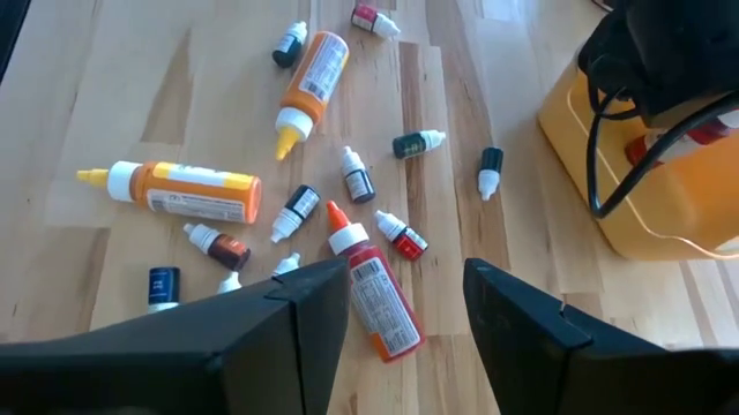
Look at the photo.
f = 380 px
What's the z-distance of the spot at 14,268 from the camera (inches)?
9.6 in
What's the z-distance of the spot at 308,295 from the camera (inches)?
2.9 in
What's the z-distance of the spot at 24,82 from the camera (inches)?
11.2 in
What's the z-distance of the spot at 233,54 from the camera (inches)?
13.0 in
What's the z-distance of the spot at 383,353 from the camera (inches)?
9.8 in
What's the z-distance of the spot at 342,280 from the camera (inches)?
3.7 in
